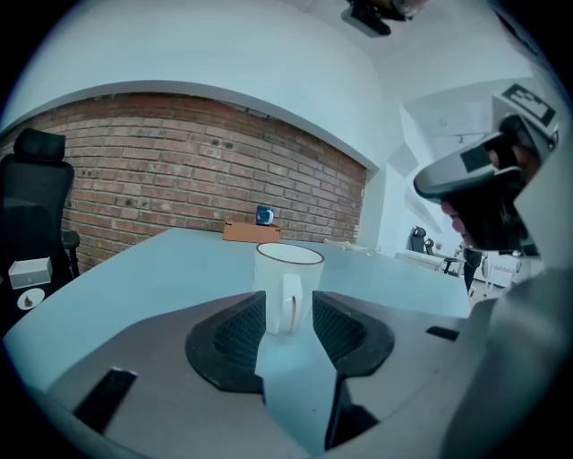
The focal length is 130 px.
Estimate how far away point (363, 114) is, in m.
0.766
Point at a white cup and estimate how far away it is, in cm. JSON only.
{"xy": [287, 272], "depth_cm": 10.2}
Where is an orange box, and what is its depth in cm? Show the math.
Location: (237, 231)
Edges: (224, 230), (279, 235)
Apparent span = sqrt((279 - 224)^2 + (235 - 230)^2) = 55 px
Real span: about 23.1 cm
Depth = focal length * real span / apparent span = 130 * 23.1 / 55 = 54.6 cm
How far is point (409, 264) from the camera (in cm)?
60.4
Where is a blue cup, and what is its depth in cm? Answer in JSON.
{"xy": [265, 215], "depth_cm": 56.5}
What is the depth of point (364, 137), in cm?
78.8
